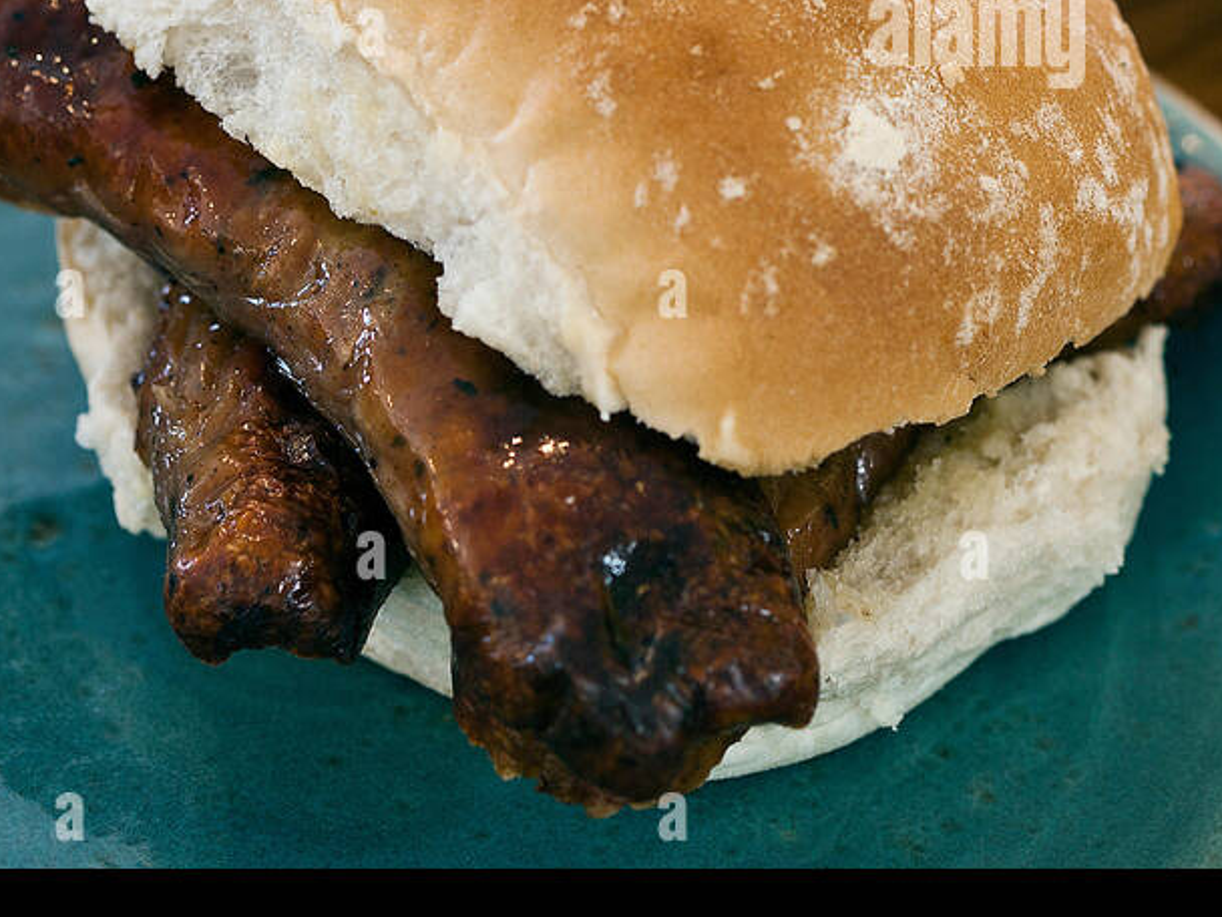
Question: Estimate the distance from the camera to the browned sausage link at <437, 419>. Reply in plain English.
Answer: Around 374 mm.

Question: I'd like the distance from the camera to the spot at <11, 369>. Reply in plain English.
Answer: That's 433 mm.

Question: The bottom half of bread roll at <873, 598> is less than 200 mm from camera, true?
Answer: no

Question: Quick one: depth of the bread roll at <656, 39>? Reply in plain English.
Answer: Roughly 376 mm from the viewpoint.

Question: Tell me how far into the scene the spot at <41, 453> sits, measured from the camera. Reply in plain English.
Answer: That's 423 mm.

